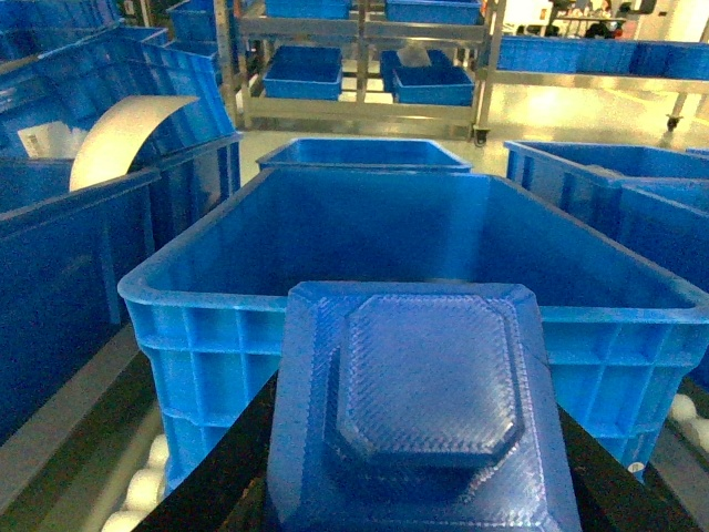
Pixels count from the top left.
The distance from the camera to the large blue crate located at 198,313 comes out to 0.218 meters.
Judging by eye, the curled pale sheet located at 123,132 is 0.545 meters from the camera.
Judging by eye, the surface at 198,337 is 0.225 meters from the camera.
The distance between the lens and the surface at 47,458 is 0.311 meters.
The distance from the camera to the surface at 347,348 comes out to 0.066 meters.
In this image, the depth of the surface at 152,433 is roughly 0.381 meters.
